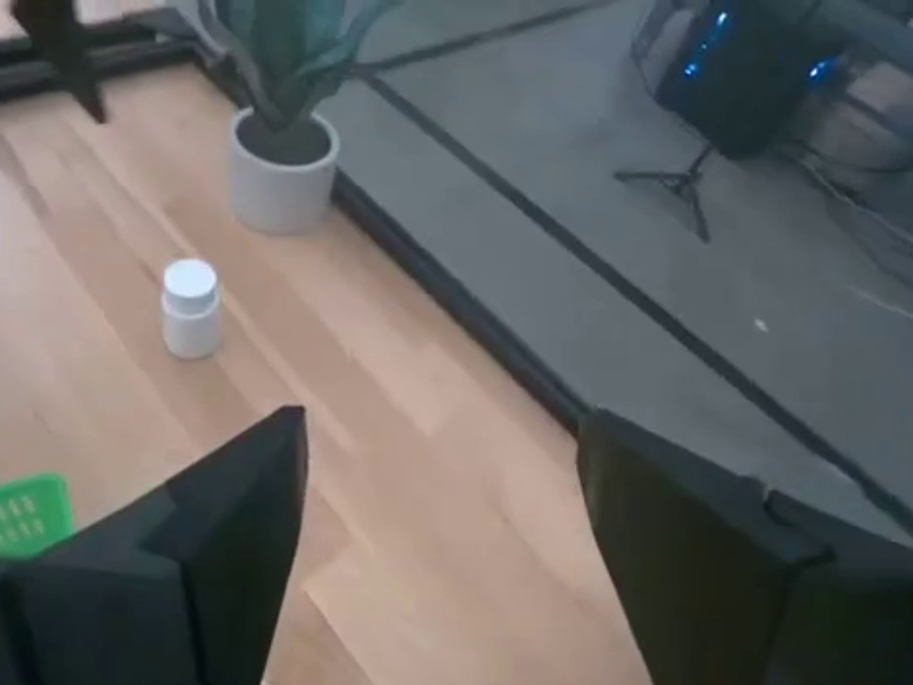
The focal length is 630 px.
Measure how far the white plant pot seen at (279,192) and the green basket seen at (4,521) are from each other. -> In the real scene, the white plant pot seen at (279,192) and the green basket seen at (4,521) are separated by 317 mm, point to point.
open gripper how much for the bottle? -> To fit around the bottle, the fingers should spread 37 mm.
the depth at the white plant pot seen at (279,192)? -> Looking through the camera, the white plant pot seen at (279,192) is about 531 mm away.
Find the distance between the green basket and the camera. -> From the look of it, the green basket is 356 mm from the camera.
